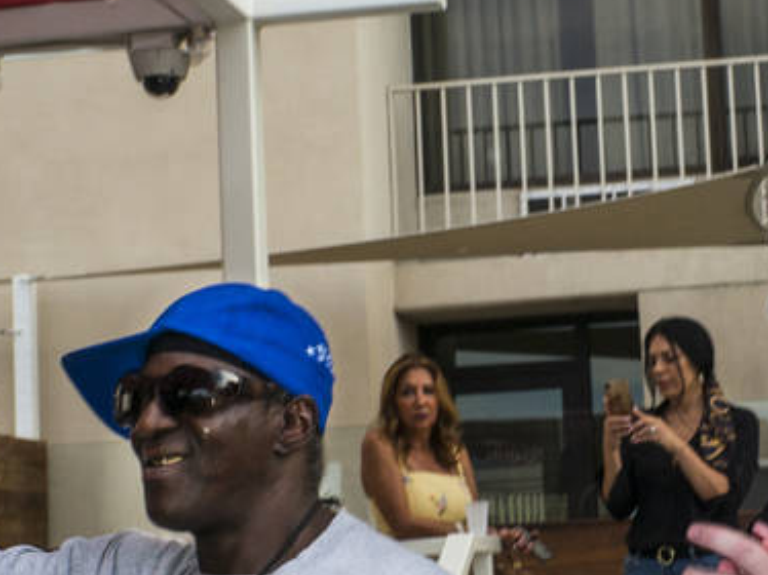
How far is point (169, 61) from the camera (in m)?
4.285
